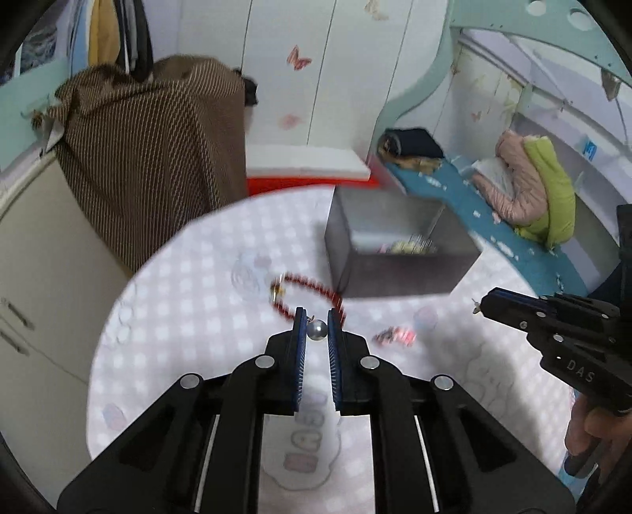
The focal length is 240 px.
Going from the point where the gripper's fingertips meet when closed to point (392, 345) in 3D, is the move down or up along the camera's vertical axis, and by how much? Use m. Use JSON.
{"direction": "down", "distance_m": 0.046}

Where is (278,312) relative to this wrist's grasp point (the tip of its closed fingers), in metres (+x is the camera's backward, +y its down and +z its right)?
(-0.076, 0.016, -0.033)

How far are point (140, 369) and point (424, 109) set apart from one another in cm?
160.2

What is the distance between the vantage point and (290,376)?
0.075 meters

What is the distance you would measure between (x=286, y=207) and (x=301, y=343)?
9.40 inches

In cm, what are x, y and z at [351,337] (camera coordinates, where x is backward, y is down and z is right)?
(-9.5, 3.4, 1.4)

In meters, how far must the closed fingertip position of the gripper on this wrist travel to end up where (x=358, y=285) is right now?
0.088

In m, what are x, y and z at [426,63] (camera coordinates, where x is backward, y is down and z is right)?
(-0.939, -1.072, 0.619)

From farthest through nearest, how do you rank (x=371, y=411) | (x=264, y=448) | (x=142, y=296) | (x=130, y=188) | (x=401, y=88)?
(x=401, y=88) → (x=130, y=188) → (x=142, y=296) → (x=264, y=448) → (x=371, y=411)

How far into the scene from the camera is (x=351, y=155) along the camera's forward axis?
123.7 centimetres

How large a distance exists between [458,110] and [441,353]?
161.3cm

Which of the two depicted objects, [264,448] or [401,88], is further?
[401,88]

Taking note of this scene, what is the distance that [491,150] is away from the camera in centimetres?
138.2

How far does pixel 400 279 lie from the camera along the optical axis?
21.1cm

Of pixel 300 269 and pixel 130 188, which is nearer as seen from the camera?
pixel 300 269

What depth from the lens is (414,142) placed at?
3.577 ft

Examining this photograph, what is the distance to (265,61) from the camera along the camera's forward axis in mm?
881

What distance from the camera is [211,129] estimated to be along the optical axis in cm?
52.5

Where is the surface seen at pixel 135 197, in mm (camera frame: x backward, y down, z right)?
(-517, -155, -497)

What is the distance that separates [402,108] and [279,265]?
1339 millimetres

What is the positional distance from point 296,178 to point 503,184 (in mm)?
1121

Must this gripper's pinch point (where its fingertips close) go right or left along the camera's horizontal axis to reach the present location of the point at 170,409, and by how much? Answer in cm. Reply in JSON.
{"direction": "left", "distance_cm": 4.4}

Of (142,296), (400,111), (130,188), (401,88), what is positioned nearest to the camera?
(142,296)

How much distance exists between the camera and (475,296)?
0.250m

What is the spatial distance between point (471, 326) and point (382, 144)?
120.8 centimetres

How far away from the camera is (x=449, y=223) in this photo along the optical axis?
255 millimetres

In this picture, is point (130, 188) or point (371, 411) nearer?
point (371, 411)
